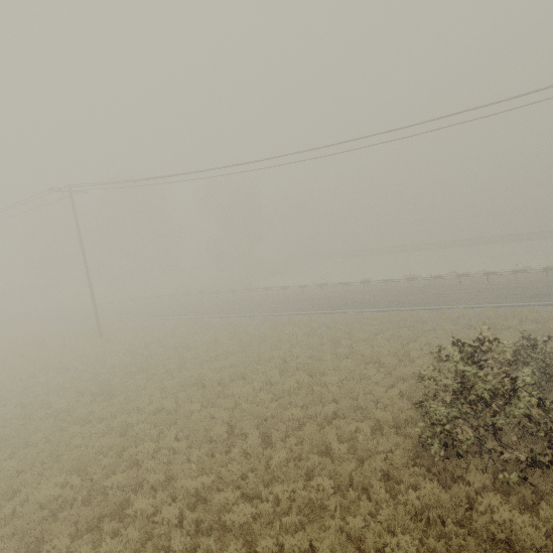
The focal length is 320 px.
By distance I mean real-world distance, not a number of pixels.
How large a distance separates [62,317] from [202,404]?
31.2 metres

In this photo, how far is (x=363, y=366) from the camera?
1474cm

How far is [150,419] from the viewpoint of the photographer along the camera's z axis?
12.6 meters

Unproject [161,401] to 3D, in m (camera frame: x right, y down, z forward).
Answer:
(-5.09, 5.52, 14.55)

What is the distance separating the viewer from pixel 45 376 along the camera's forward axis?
61.4 feet

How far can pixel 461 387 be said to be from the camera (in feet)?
26.8

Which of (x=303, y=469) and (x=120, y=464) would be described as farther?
(x=120, y=464)

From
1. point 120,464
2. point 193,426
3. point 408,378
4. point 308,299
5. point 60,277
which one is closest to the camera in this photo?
point 120,464

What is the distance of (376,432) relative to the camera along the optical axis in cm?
1000

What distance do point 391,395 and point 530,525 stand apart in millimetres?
5297

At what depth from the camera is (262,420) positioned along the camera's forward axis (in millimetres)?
11996

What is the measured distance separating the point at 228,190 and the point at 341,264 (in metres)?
22.8

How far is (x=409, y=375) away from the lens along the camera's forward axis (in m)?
13.5

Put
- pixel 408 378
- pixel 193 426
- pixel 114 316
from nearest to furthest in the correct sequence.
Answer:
pixel 193 426
pixel 408 378
pixel 114 316

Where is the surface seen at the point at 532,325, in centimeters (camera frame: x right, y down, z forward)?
(1276, 244, 1627)

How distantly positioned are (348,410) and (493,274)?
21897mm

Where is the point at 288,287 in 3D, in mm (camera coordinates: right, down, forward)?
(1236, 1084, 32936)

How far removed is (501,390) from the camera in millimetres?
8030

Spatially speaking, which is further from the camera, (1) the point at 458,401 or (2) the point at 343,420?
(2) the point at 343,420

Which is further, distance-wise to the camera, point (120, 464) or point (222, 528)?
point (120, 464)

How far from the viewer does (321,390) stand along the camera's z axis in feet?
41.3
